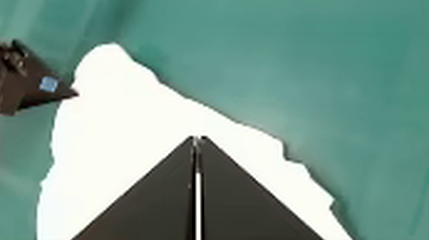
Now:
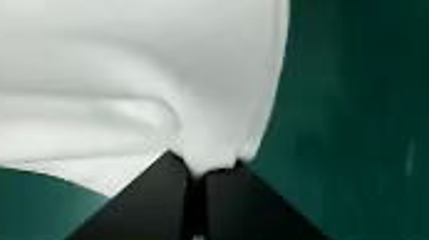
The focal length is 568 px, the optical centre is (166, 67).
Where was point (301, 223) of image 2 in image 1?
on the gripper
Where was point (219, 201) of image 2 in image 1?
on the gripper
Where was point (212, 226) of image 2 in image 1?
on the gripper
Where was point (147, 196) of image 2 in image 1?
on the gripper
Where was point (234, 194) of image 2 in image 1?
on the gripper
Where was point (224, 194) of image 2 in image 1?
on the gripper
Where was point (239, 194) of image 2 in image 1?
on the gripper
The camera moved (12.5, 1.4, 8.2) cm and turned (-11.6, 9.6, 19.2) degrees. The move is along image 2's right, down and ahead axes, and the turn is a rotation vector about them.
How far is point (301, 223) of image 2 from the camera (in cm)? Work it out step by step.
Match in image 1: it moves with the camera, so can't triangulate
Depth by eye: about 11.1 cm
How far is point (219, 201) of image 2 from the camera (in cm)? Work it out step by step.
Match in image 1: it moves with the camera, so can't triangulate
Depth by eye: about 12.1 cm
